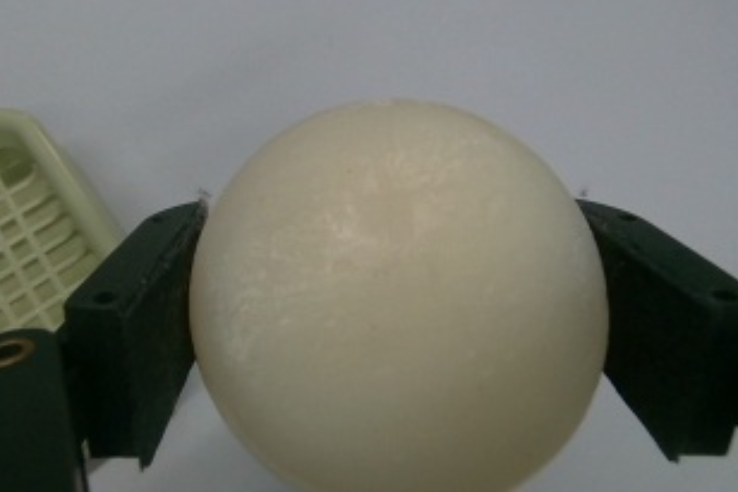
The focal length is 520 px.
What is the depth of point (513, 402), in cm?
6.9
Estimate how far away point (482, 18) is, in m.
0.262
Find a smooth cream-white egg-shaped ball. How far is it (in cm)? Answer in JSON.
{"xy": [401, 306], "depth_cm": 6.9}
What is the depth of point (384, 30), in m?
0.256
